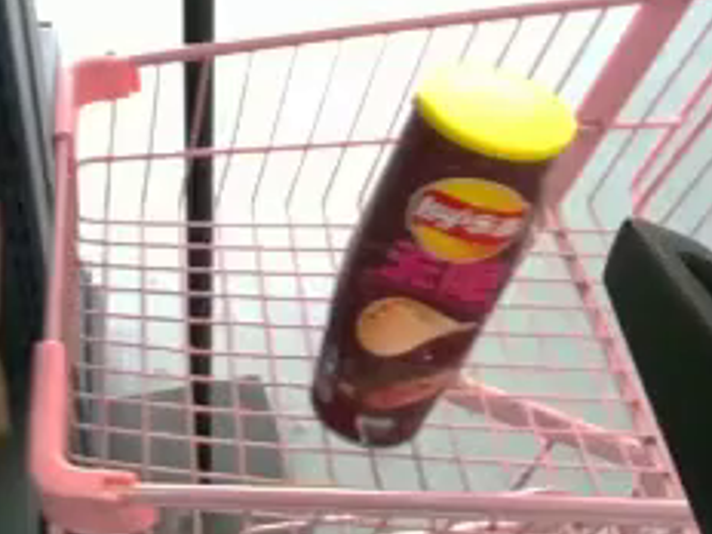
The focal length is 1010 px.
Estimate the camera's range to the can seen at column 434, row 259. In inches, please. Round it. Don't use digits. Answer: Seventeen inches
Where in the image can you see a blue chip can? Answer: Not in this picture
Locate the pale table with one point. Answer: Can't see any pale table
How far is the spot at column 685, row 372 from where the picture was taken? In inches, please. Round it. Don't use digits. Answer: Five inches
